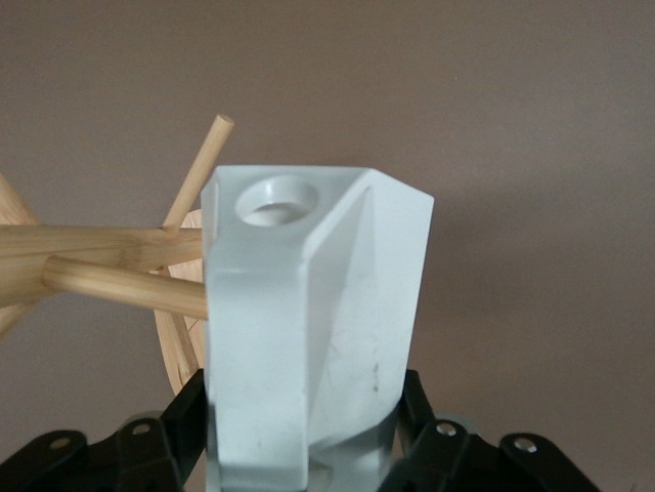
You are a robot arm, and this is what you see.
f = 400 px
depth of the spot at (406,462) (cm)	9
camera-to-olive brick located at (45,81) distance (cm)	Not found
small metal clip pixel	Not in the image
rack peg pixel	(123,287)
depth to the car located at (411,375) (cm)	Not found
